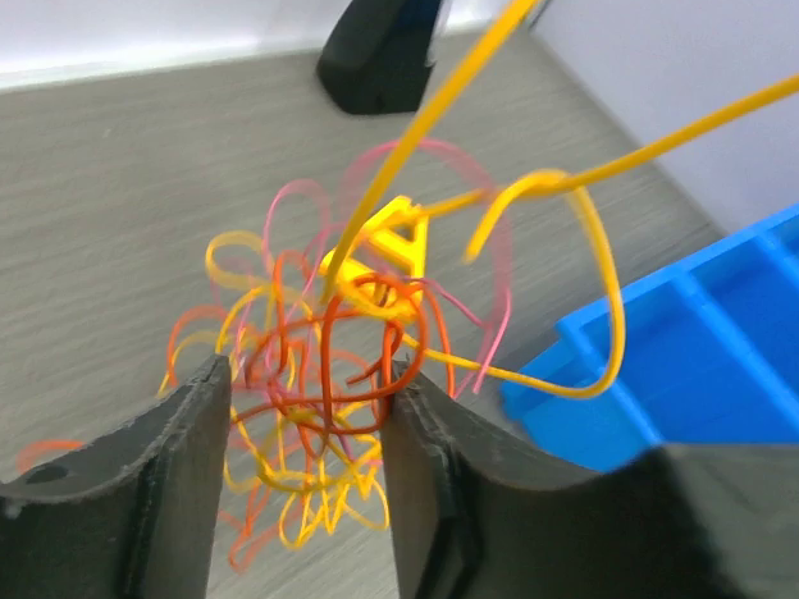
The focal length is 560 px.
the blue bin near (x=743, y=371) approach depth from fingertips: 15.4 centimetres
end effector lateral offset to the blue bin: Right by 33.7 centimetres
